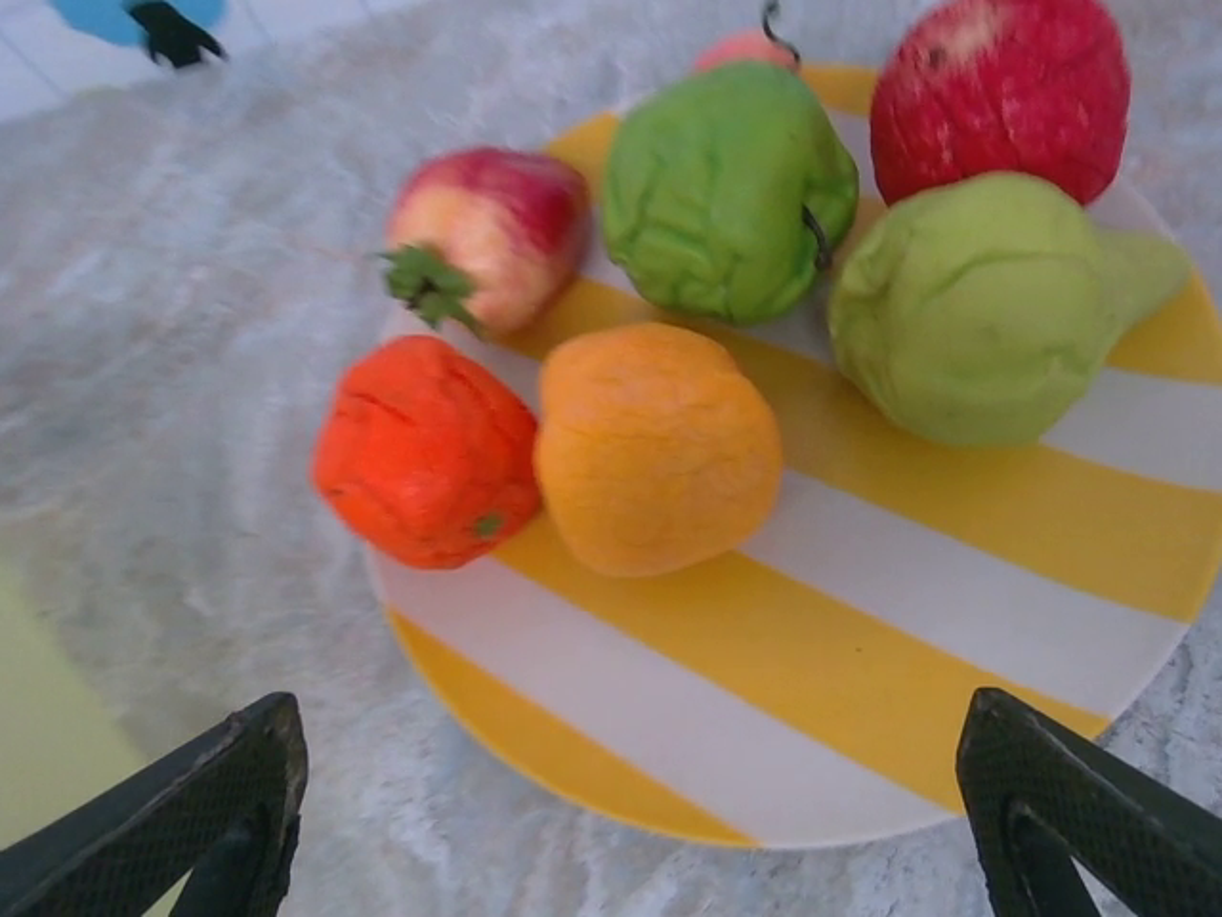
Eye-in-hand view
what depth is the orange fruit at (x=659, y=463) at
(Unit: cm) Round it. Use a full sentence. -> The orange fruit at (x=659, y=463) appears at a camera distance of 17 centimeters.
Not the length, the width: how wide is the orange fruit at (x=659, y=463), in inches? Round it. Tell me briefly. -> For the orange fruit at (x=659, y=463), the width is 2 inches.
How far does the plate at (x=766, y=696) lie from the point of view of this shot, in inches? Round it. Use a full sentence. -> Measured from the camera, the plate at (x=766, y=696) is 8 inches away.
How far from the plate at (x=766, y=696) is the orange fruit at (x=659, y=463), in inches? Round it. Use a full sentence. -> The vector from the orange fruit at (x=659, y=463) to the plate at (x=766, y=696) has a length of 3 inches.
